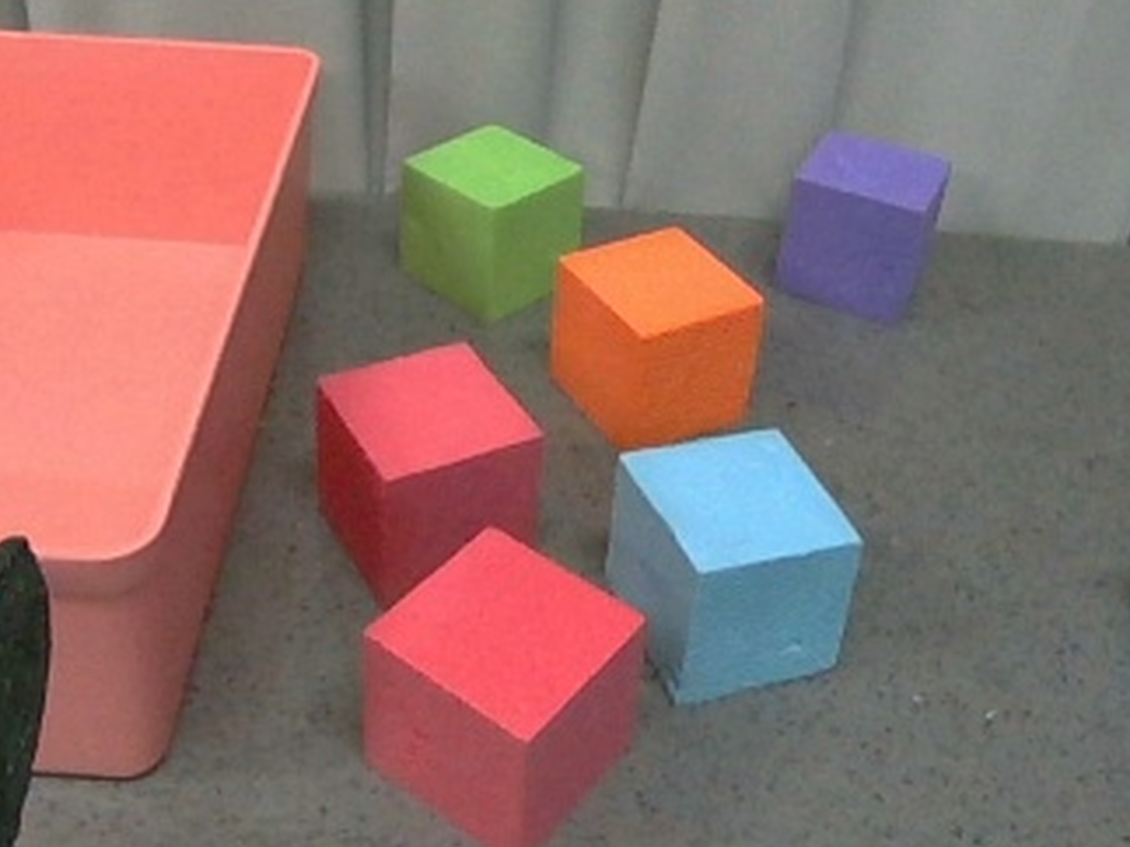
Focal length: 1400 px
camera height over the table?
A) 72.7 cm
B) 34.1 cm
B)

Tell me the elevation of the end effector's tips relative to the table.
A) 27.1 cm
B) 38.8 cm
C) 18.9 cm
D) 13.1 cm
A)

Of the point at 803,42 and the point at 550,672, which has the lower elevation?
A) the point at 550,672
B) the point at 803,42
A)

